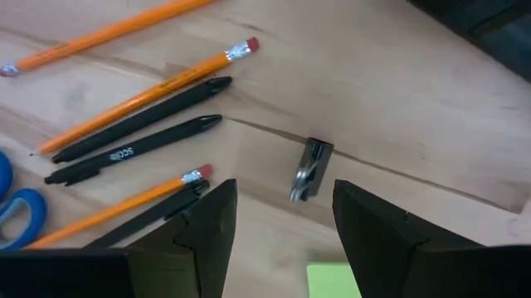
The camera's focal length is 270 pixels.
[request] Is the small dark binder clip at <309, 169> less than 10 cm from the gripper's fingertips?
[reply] yes
